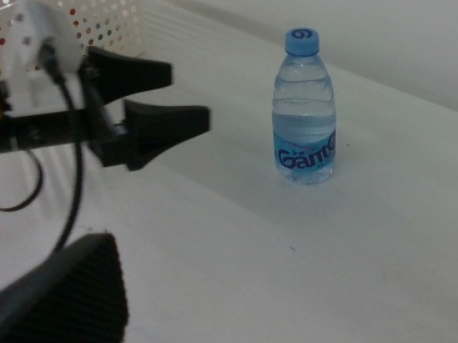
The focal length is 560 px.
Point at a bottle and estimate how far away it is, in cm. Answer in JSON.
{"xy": [303, 106], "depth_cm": 54.7}
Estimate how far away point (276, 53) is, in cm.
83.4
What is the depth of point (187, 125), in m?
0.448
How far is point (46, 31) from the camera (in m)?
0.382
